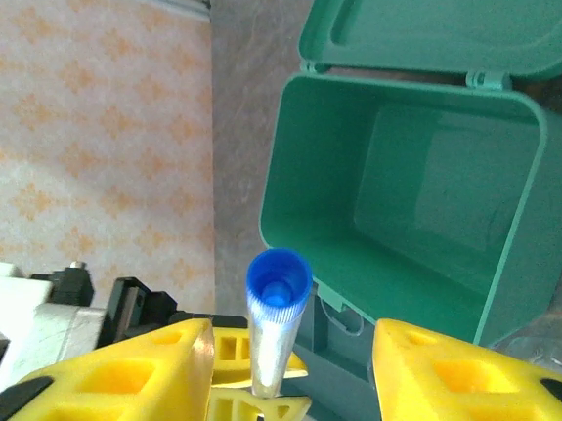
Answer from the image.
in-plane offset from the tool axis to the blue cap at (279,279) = 0.1in to the left / 0.5in up
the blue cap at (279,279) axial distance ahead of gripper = 0.2in
